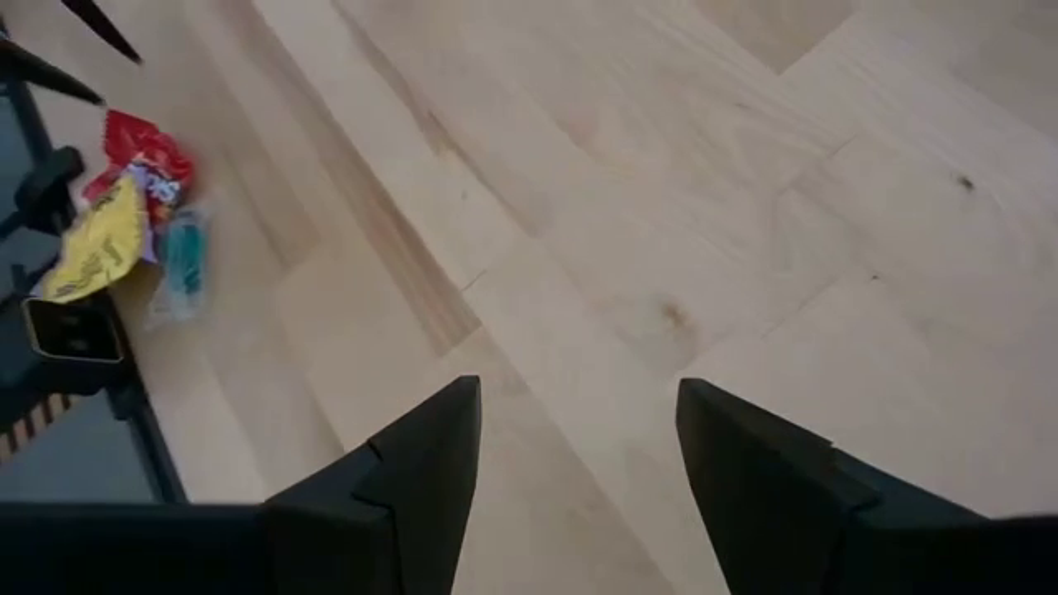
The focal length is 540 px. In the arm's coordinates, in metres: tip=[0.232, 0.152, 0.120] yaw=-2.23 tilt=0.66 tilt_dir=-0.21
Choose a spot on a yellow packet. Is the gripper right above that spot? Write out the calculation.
Yellow packet: pixel (104, 238)
Where the gripper would land: (650, 409)
Error right in the image ≈ -0.314 m
Error up in the image ≈ 0.101 m
Image right, in the arm's axes = (cos(yaw), sin(yaw)) = (cos(-2.23), sin(-2.23)) = (-0.612, -0.790)
Image up, in the arm's axes = (-sin(yaw), cos(yaw)) = (0.790, -0.612)
Move = error right × image right + error up × image up = -0.314 × (-0.612, -0.790) + 0.101 × (0.790, -0.612) = (0.272, 0.186) m
Goal = tip + move = (0.232, 0.152) + (0.272, 0.186) = (0.504, 0.338) m
Length of the move = √(0.272² + 0.186²) = 0.330 m
Lined up (within 0.02 m)? 0.330 ≥ 0.02, so no
